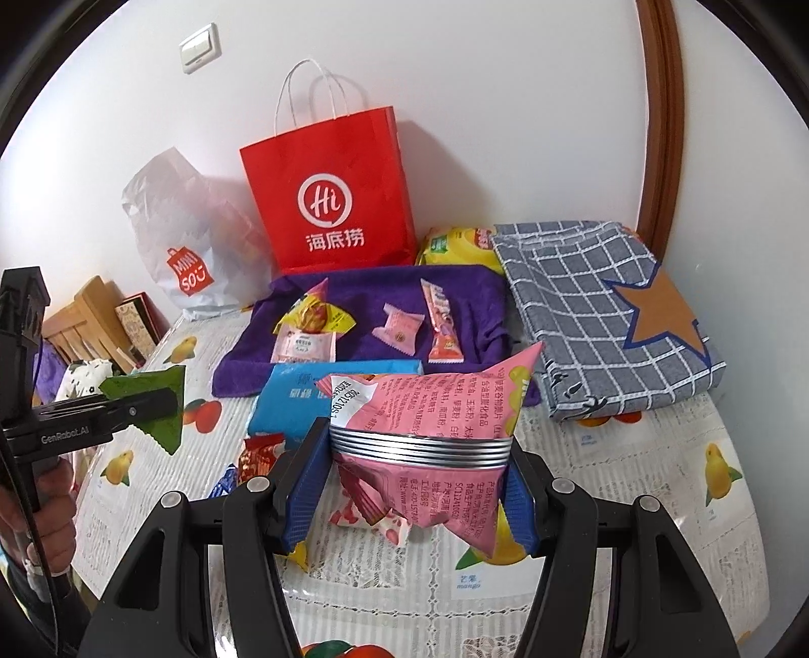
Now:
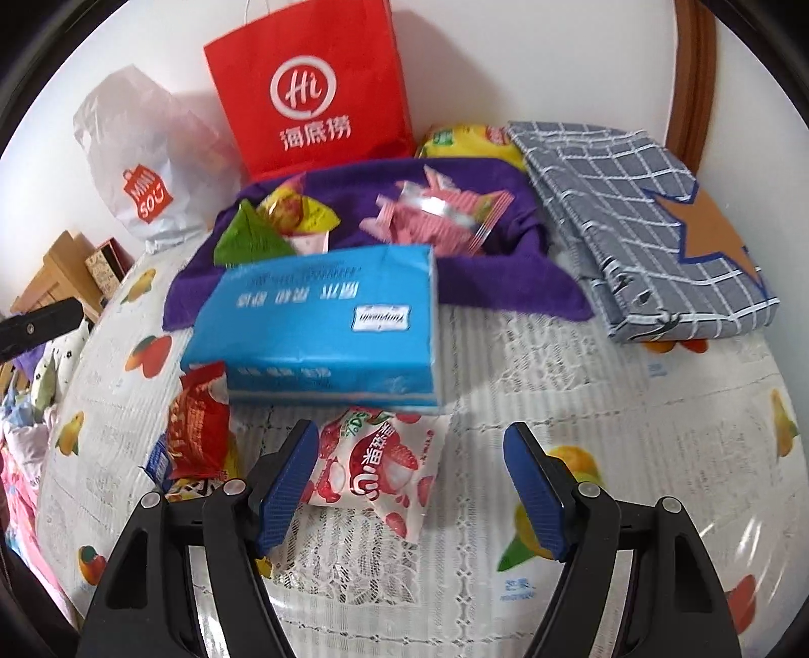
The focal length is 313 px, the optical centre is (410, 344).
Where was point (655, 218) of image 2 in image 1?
[610, 309]
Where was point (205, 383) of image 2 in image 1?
[270, 446]
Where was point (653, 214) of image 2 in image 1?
[609, 305]
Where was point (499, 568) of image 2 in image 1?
[457, 567]
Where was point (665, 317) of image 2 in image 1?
[591, 401]
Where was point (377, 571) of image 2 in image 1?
[379, 567]
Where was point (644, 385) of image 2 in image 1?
[575, 451]
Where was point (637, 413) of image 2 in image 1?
[565, 471]
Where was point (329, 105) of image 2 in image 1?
[346, 218]
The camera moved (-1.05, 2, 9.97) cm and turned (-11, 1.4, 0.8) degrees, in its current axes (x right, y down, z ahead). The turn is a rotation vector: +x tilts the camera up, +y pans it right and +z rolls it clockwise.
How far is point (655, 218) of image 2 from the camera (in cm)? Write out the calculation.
Same point in image 1: (610, 309)
Lens distortion: too large to triangulate
Depth: about 23.8 cm
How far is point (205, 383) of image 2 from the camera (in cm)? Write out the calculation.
Same point in image 1: (270, 446)
Lens distortion: too large to triangulate
Depth: about 14.2 cm
